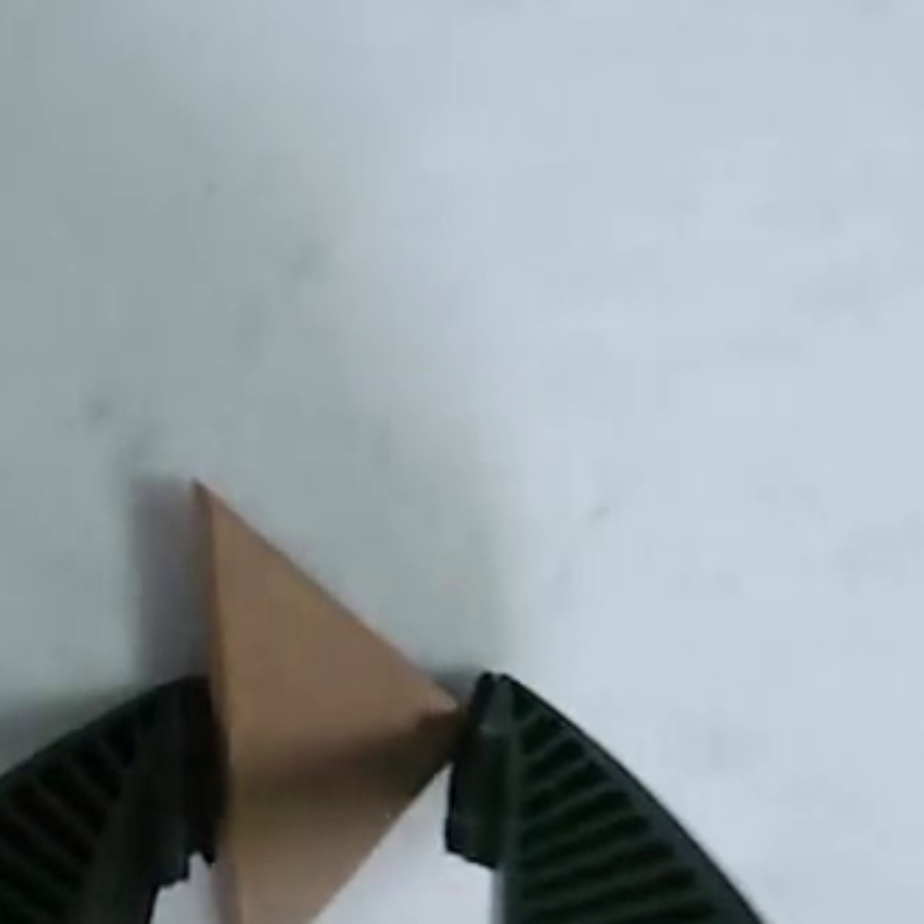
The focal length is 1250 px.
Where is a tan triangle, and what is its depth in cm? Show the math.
Position in the image: (332, 727)
Edge pixels: (225, 742), (450, 730)
Size in pixels = sqrt((450 - 225)**2 + (742 - 730)**2) = 225 px
Real size ~ 2.3 cm
Distance from the camera = focal length * real size / size in pixels = 1250 * 2.3 / 225 = 12.8 cm
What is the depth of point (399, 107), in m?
0.123
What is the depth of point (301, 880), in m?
0.127
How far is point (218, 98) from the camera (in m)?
0.121
